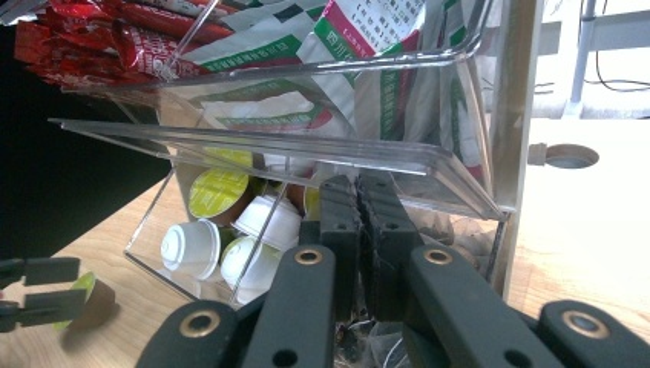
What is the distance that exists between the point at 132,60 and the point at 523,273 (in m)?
0.283

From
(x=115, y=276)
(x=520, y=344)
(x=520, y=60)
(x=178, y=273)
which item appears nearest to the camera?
(x=520, y=344)

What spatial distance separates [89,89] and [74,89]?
0.081 ft

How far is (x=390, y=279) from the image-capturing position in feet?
0.257

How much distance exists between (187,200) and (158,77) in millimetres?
166

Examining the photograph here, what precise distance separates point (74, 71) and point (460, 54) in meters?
0.213

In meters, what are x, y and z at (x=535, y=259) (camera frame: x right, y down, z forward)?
(0.163, 0.059, 0.256)

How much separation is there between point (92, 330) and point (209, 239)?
16.3 centimetres

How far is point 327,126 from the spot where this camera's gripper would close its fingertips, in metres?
0.037

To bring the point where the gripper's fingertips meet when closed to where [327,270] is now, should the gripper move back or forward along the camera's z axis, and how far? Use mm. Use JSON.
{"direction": "back", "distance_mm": 46}

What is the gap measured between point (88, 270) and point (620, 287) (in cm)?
51.7

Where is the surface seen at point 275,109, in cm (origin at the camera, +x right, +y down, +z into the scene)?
(-1.6, -2.4, 10.9)

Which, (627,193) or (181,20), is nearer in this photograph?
(181,20)

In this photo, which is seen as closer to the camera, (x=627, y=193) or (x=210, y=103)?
(x=210, y=103)

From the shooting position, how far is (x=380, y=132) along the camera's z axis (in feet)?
0.418

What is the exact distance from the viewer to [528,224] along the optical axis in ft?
0.934

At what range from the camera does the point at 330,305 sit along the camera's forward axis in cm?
5.7

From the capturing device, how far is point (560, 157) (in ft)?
1.140

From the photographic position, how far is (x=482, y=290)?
0.061 m

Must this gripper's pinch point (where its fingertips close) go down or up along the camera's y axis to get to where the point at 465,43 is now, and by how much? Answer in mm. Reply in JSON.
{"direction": "up", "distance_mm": 36}

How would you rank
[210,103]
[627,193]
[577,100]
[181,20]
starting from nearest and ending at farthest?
[210,103] < [181,20] < [627,193] < [577,100]

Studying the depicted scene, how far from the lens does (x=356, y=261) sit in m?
0.079

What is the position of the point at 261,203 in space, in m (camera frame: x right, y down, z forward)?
(-0.045, 0.014, 0.236)

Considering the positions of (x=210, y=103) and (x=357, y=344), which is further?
(x=357, y=344)

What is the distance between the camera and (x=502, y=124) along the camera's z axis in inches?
4.64

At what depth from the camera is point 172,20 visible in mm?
151

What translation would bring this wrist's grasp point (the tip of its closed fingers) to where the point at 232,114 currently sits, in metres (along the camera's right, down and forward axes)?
(-0.046, -0.034, 0.021)
